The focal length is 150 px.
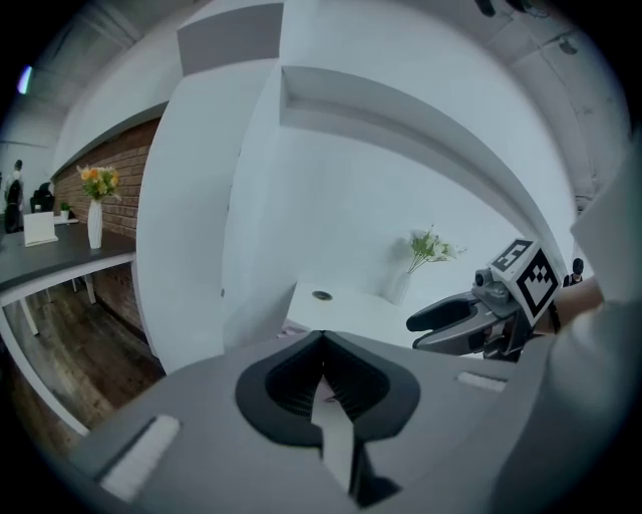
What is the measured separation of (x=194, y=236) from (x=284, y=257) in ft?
0.962

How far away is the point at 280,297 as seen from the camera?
1.823 ft

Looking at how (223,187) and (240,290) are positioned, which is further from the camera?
(240,290)

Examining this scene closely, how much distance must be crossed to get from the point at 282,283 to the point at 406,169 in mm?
645

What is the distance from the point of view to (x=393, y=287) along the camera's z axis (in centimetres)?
54.3

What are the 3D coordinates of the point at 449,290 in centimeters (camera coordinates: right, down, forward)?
(61.3, 16.3, 58.2)

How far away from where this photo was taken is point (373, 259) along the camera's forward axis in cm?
54.4

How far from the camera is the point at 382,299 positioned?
543mm

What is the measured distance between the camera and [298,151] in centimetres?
47.0

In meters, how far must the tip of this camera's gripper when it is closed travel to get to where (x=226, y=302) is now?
0.393

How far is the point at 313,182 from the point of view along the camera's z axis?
492 millimetres

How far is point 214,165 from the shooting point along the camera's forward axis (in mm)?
302

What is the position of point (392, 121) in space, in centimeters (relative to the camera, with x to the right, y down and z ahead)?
(28.6, -53.5, 45.0)

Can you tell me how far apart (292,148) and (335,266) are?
0.457 metres

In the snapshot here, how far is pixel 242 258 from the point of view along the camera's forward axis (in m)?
0.436

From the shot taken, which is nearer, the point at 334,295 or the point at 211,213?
the point at 211,213

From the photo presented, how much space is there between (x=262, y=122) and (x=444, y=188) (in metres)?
0.716

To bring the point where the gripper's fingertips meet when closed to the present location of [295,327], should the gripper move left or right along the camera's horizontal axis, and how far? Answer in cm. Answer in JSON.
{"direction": "left", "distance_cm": 4.3}

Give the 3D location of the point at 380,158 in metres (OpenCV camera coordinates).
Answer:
(0.221, -0.363, 0.480)

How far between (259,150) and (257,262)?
373mm

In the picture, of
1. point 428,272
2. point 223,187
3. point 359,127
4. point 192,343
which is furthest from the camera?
point 428,272

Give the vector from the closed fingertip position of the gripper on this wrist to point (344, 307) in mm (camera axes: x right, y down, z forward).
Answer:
(62, 96, 314)

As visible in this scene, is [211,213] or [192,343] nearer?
[211,213]

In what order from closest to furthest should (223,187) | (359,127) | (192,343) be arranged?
1. (223,187)
2. (192,343)
3. (359,127)

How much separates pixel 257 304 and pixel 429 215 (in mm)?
774

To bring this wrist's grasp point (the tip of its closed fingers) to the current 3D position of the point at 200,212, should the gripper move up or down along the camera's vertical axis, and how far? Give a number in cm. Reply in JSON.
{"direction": "up", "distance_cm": 16.6}

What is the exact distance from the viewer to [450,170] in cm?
48.7
